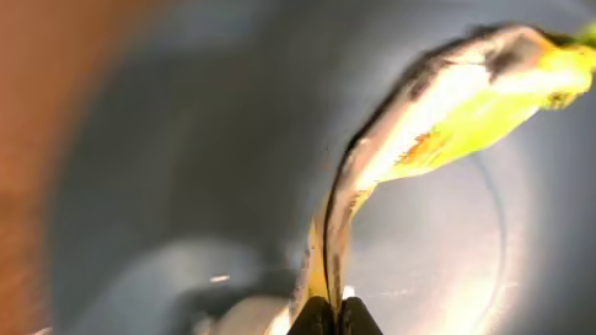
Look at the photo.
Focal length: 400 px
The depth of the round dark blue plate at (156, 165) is 17 centimetres.
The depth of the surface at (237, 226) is 17 centimetres.
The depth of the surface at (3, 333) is 18 centimetres.
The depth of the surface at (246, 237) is 17 centimetres.
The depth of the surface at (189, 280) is 17 centimetres.
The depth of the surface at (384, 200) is 16 centimetres.
